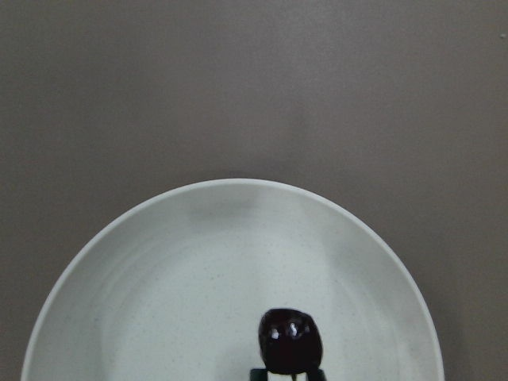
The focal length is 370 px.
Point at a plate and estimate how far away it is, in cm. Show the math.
Location: (164, 297)
Edge pixels: (59, 279), (412, 279)
Apparent size = 412 - 59 = 353 px
Physical size ~ 16.8 cm
Depth = focal length * physical size / apparent size = 370 * 16.8 / 353 = 17.6 cm
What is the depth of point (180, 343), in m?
0.190
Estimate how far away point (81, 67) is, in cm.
21.1
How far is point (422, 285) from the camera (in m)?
0.213
